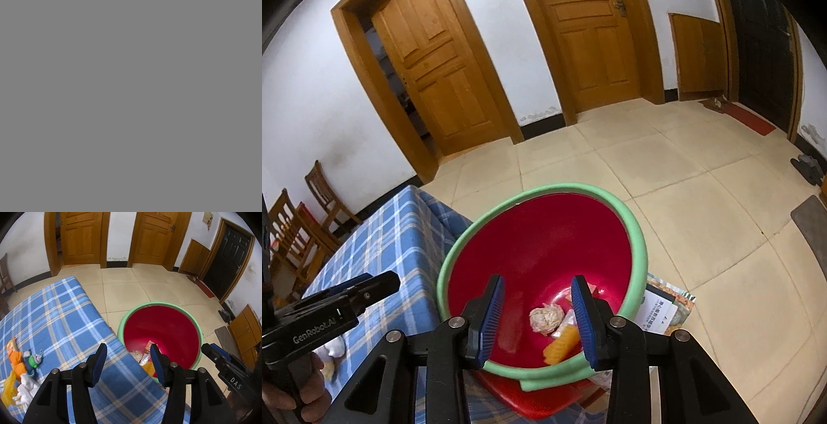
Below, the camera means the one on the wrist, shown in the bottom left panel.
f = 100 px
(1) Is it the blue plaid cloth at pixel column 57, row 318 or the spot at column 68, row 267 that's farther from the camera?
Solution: The spot at column 68, row 267, it's more distant.
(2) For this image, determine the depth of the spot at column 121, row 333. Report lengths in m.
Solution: Roughly 0.228 metres.
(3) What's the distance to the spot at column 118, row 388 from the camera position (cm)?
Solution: About 13.3 centimetres from the camera.
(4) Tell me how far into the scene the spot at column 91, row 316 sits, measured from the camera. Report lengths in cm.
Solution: That's 21.0 centimetres.
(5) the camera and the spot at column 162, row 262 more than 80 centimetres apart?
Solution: yes
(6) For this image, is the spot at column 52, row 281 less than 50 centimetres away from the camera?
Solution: no
